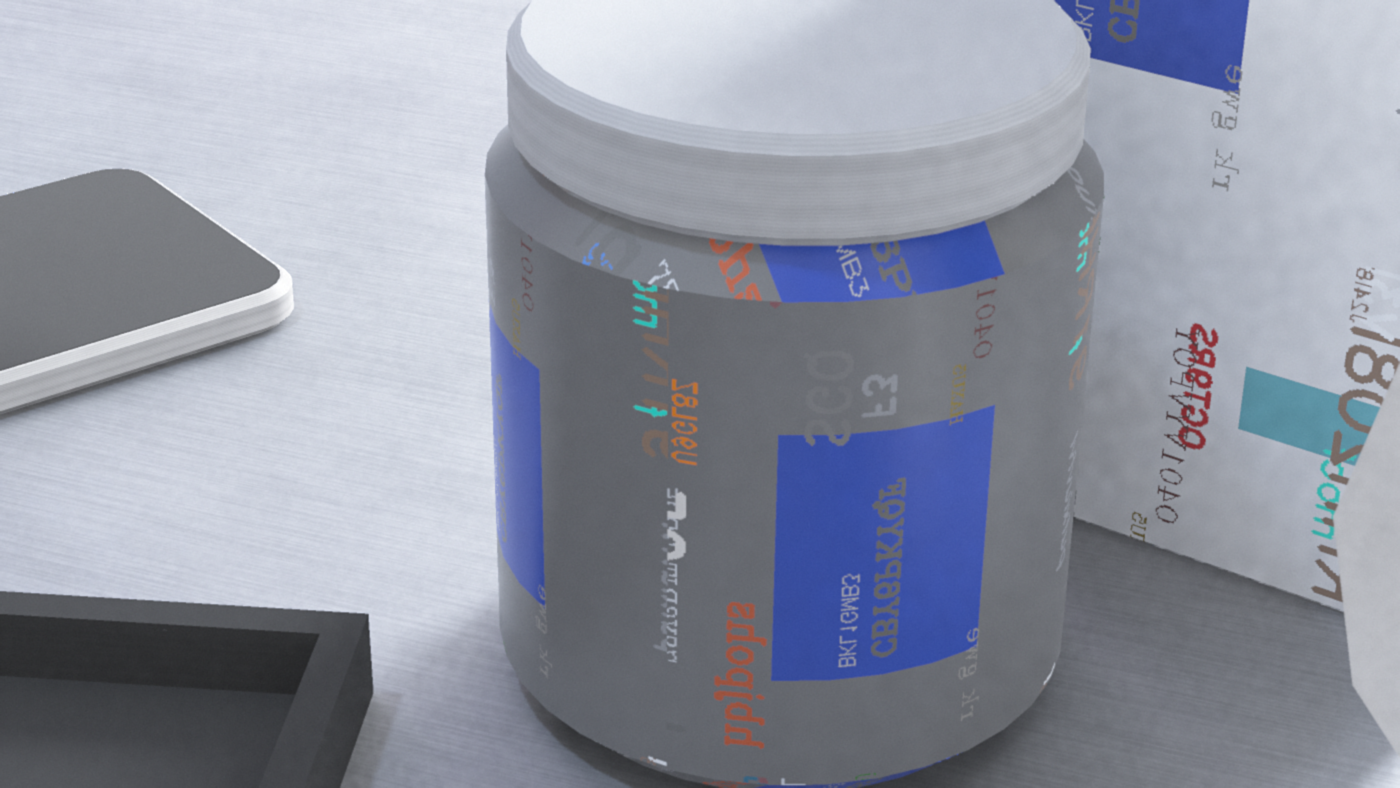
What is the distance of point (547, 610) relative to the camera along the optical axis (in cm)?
35.2

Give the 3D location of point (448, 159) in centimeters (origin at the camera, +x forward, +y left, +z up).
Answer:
(54.5, 5.4, 5.1)

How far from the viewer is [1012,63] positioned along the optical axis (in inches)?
12.83

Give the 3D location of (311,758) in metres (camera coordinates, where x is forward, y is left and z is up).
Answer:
(0.337, 0.052, -0.048)

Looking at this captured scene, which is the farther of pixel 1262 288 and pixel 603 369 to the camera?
pixel 1262 288

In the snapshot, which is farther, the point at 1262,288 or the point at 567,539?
the point at 1262,288

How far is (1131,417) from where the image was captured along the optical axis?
0.403 meters

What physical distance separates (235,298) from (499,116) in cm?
11.6

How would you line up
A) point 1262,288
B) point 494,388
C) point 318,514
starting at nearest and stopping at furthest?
point 494,388 → point 1262,288 → point 318,514

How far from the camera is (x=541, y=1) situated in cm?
34.4

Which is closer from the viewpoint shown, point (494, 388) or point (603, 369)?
point (603, 369)

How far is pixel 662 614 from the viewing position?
337 millimetres

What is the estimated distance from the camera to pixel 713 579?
13.04 inches

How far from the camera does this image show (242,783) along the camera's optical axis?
13.76 inches

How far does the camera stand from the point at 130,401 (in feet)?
1.477

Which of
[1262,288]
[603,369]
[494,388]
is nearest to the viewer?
[603,369]

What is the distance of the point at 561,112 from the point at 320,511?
4.86 inches

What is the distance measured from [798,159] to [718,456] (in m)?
0.041

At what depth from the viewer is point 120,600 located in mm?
369

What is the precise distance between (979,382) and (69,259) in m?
0.223

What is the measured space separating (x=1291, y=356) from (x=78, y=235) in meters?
0.238

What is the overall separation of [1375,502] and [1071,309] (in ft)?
0.452

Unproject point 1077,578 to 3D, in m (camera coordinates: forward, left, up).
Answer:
(0.403, -0.060, -0.029)
